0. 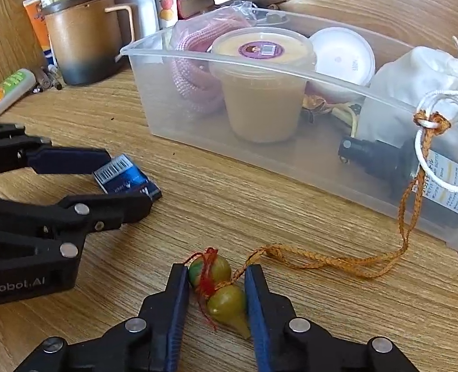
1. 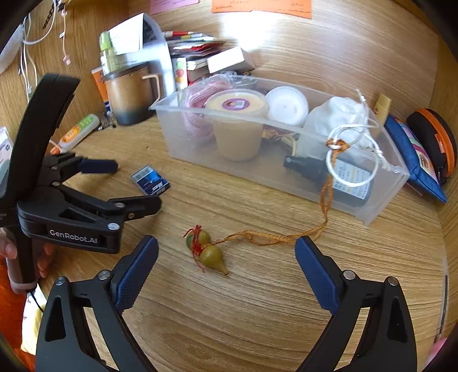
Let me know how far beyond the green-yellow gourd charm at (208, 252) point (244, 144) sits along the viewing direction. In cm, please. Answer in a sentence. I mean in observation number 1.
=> The front-to-back separation from the green-yellow gourd charm at (208, 252) back to point (244, 144) is 3.3 centimetres.
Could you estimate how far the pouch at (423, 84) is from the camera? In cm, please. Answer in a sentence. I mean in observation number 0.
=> The distance between the lens and the pouch at (423, 84) is 12.2 centimetres.
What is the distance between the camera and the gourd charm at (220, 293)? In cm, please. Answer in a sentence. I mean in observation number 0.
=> The camera sees the gourd charm at (220, 293) at a depth of 10.5 centimetres.
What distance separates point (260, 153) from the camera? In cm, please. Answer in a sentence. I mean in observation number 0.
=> Point (260, 153) lies at roughly 17.1 centimetres from the camera.
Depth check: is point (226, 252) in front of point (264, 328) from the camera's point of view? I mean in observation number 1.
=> No
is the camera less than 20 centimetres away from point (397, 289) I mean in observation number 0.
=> Yes
